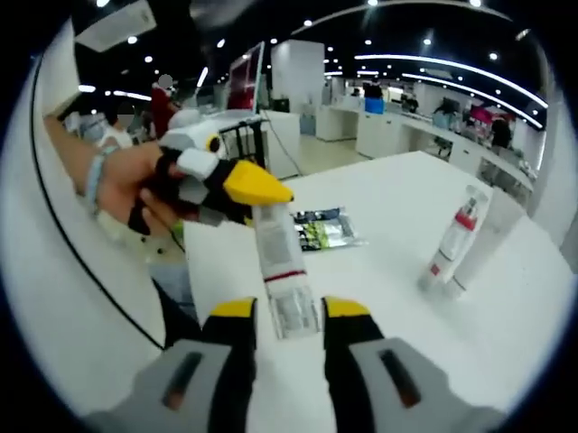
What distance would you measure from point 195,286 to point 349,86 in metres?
5.809

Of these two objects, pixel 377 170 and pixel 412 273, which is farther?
pixel 377 170

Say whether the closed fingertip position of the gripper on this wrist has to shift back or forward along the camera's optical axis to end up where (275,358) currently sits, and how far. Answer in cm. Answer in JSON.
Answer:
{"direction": "forward", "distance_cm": 5.0}

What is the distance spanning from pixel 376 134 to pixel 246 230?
2.682 m

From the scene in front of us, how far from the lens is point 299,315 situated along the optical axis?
10.6 cm

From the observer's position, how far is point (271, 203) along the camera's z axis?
0.445ft

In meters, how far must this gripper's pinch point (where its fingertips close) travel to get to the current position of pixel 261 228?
0.055

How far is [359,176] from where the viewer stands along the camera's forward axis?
1.852ft

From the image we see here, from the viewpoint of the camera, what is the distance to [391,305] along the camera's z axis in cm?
22.2

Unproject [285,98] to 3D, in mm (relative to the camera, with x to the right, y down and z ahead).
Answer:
(-100, -2575, 3659)

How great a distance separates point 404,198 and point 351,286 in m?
0.331

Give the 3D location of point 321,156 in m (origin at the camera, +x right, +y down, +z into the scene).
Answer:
(0.466, -0.876, 2.756)

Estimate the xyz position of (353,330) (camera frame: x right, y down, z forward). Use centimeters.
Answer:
(2.9, 5.4, 7.1)

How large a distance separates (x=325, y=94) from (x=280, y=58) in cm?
146.5

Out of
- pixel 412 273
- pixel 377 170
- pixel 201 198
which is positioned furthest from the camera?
pixel 377 170

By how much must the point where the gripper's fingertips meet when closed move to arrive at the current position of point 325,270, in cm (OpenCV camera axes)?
(4.5, 3.4, 16.1)

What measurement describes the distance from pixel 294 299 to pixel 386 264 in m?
0.238

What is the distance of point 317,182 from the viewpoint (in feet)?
1.744

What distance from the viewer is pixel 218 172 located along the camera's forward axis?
132mm

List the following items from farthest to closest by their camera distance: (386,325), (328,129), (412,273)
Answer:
1. (328,129)
2. (412,273)
3. (386,325)

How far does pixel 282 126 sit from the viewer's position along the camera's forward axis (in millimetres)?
1851

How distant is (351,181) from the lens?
1.751ft

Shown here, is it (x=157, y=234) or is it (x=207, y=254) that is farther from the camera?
(x=207, y=254)

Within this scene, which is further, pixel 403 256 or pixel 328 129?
pixel 328 129

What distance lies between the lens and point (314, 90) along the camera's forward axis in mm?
3618

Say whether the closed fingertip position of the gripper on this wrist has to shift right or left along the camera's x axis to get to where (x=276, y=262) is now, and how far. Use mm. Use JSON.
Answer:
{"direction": "left", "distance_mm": 20}

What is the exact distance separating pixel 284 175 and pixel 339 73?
4.202 m
